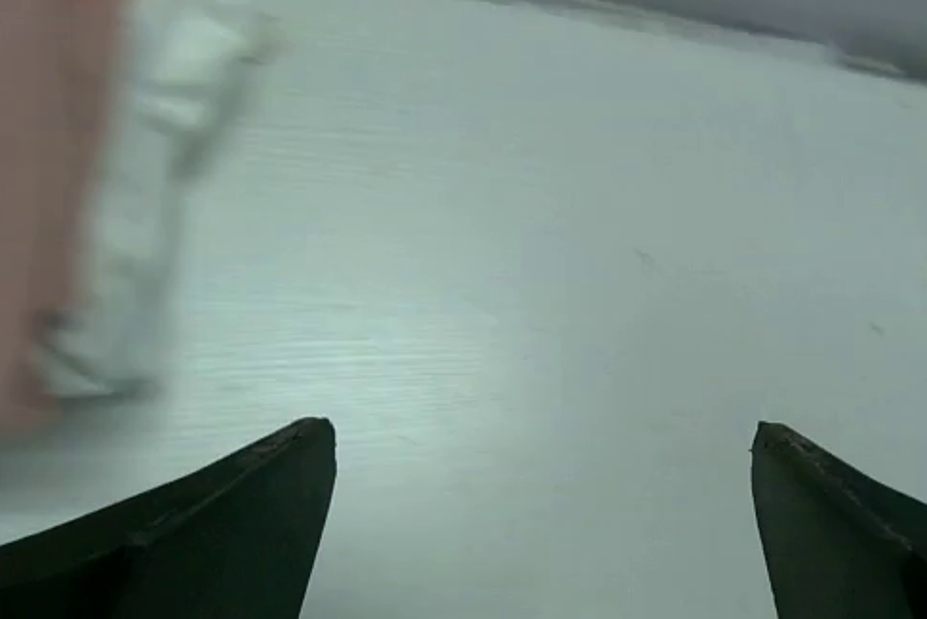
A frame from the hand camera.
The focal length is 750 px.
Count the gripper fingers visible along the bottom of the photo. Two fingers
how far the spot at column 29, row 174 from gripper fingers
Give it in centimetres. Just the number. 23.8
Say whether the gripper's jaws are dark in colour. Yes, the gripper's jaws are dark.
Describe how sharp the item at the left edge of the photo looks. It looks blurry and out of focus.
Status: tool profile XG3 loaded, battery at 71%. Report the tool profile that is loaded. XG3
